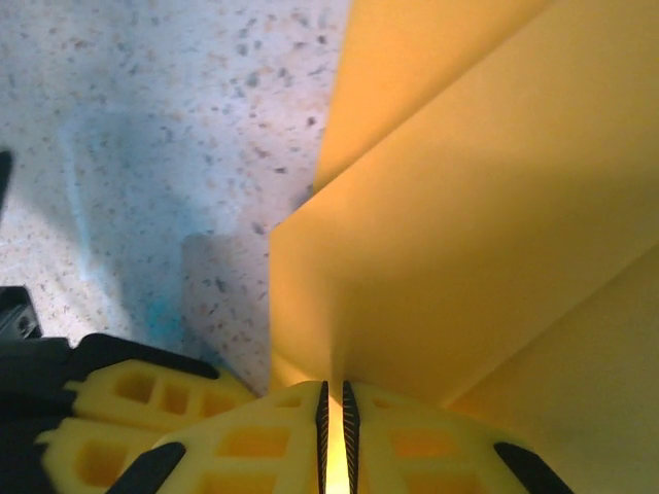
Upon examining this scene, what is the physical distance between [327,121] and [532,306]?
0.169 feet

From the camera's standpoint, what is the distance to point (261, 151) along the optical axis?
3.75 inches

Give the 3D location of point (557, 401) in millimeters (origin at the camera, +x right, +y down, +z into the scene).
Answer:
(40, 26, 70)

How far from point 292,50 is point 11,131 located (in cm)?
17.0

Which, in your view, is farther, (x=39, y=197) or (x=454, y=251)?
(x=39, y=197)

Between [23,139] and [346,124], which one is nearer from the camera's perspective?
[346,124]

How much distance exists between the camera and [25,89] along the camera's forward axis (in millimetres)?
161

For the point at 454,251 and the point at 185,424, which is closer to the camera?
the point at 454,251

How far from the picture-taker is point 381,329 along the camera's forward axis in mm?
83

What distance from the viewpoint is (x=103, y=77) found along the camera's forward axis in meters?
0.126

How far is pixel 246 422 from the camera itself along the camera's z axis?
0.070 m

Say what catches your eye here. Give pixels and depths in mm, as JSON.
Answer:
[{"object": "paper", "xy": [474, 226], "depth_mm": 67}]

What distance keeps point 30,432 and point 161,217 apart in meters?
0.066

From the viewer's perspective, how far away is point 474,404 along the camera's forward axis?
0.078m

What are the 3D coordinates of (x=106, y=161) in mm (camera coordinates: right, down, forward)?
(-78, -31, 139)

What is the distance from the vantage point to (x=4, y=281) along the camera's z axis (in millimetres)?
256

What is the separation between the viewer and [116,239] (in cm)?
15.0

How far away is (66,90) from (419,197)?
13.9cm
